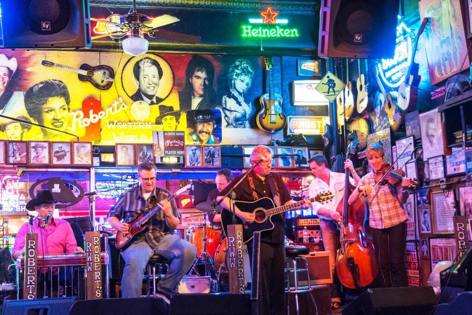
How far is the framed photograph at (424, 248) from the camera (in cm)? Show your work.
Edges: (423, 238), (425, 259)
Real span ~ 29.1 cm
Apparent span = sqrt((425 - 423)**2 + (259 - 238)**2) = 21 px
Focal length ~ 530 px
Depth = focal length * real span / apparent span = 530 * 29.1 / 21 = 734.4 cm
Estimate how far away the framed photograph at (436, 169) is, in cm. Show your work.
Edges: (435, 156), (435, 179)
Real span ~ 30.9 cm
Apparent span = 179 - 156 = 23 px
Depth = focal length * real span / apparent span = 530 * 30.9 / 23 = 712.0 cm
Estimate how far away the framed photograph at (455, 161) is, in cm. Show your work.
Edges: (455, 147), (455, 174)
Real span ~ 34.1 cm
Apparent span = 174 - 147 = 27 px
Depth = focal length * real span / apparent span = 530 * 34.1 / 27 = 669.4 cm
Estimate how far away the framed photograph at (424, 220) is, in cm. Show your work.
Edges: (423, 206), (425, 234)
Real span ~ 38.5 cm
Apparent span = sqrt((425 - 423)**2 + (234 - 206)**2) = 28 px
Depth = focal length * real span / apparent span = 530 * 38.5 / 28 = 728.8 cm
